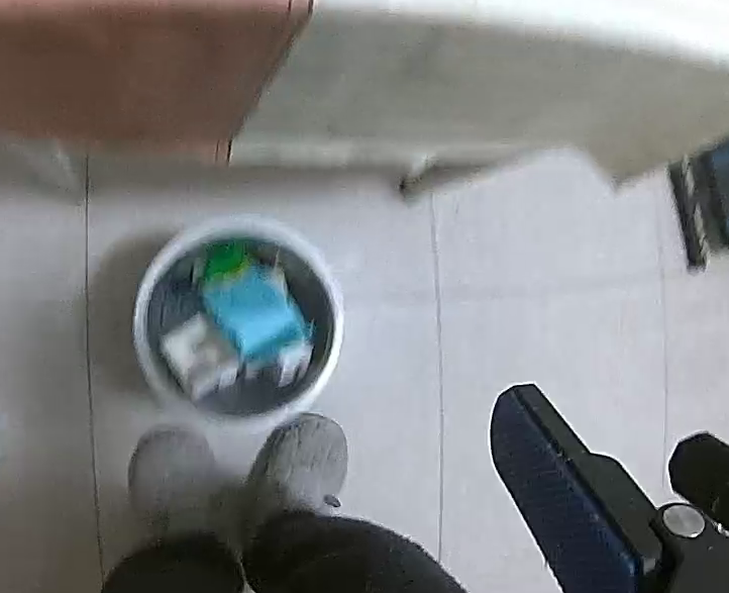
[INFO] lens-to-spot at (417, 297) distance (cm): 105.3
[INFO] lens-to-spot at (317, 407) distance (cm): 98.7
[INFO] lens-to-spot at (716, 433) distance (cm): 133.7
[INFO] lens-to-spot at (597, 552) distance (cm): 8.4
[INFO] lens-to-spot at (513, 430) distance (cm): 11.3
[INFO] lens-to-spot at (621, 497) distance (cm): 8.7
[INFO] depth reading for the spot at (410, 29) (cm): 32.4
